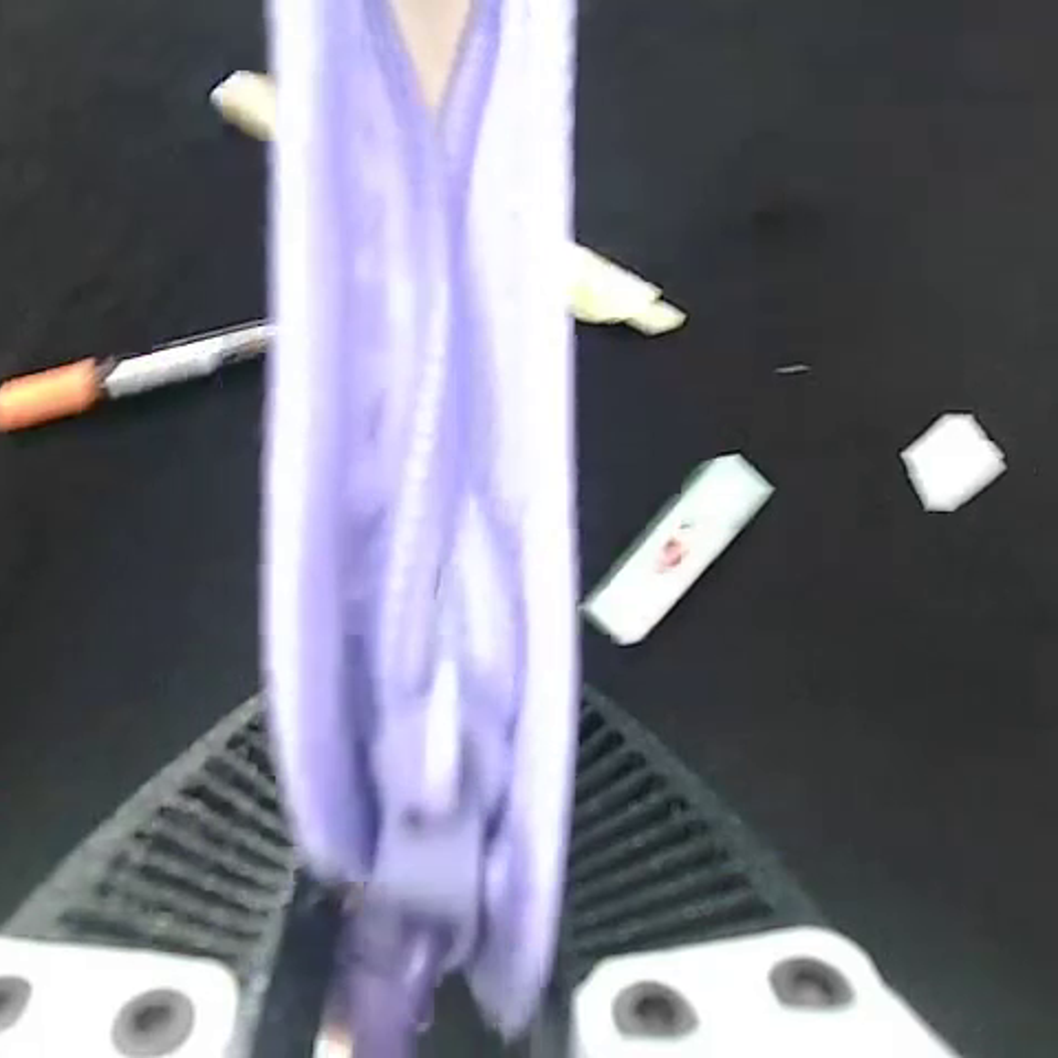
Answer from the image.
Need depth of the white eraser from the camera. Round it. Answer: 29 cm
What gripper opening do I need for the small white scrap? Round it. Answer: 3 cm
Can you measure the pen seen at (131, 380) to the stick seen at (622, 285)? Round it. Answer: 15 cm
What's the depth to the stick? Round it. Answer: 30 cm
